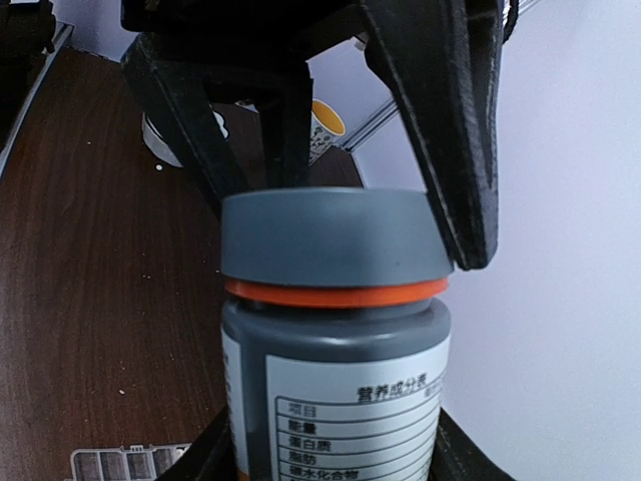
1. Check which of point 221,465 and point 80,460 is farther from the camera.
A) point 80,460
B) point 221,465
A
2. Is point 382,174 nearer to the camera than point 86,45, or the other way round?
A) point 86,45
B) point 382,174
A
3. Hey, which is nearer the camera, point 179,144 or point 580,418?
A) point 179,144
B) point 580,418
A
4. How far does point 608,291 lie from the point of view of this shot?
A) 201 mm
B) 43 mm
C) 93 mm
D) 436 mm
D
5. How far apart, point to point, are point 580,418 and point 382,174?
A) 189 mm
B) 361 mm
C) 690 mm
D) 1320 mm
C
